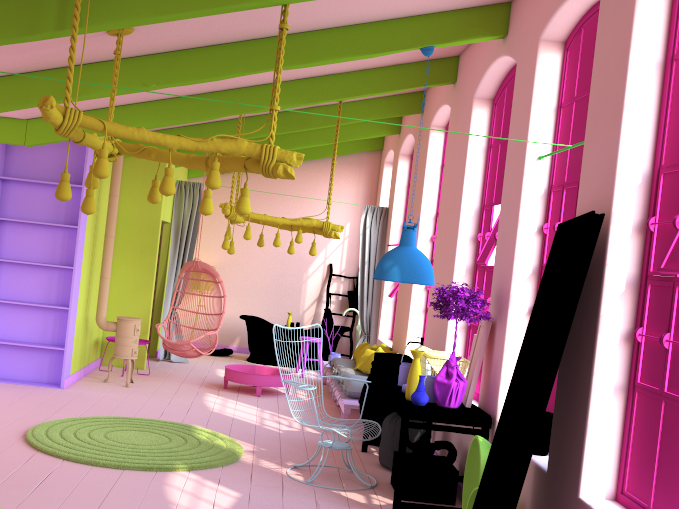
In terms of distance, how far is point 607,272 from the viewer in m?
4.81

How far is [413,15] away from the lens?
7442 mm

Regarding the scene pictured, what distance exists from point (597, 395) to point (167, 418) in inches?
212

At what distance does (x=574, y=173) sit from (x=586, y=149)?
0.85 m

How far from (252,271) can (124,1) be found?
1048 centimetres

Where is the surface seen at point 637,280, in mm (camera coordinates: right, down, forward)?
(1582, 139, 4815)

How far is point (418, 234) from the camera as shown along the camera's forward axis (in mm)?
10939

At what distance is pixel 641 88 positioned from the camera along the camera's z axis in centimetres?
482

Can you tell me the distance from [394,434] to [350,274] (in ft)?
25.9

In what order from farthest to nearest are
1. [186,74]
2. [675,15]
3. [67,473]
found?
[186,74], [67,473], [675,15]

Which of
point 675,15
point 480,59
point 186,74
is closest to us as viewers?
point 675,15

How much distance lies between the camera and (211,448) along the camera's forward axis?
25.5ft

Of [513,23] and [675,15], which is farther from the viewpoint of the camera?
[513,23]

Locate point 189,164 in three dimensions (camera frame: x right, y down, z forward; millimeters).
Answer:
(-1051, -630, 6168)

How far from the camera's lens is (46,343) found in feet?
33.5

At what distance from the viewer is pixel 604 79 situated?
513cm

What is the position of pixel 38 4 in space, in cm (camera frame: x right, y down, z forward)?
(-180, -150, 523)

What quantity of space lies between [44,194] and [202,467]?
14.9 ft

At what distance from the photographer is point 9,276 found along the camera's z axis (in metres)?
10.2

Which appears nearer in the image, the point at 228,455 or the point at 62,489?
the point at 62,489

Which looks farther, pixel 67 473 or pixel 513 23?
pixel 513 23

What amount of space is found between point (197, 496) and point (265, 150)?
265cm

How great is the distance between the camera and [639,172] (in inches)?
190
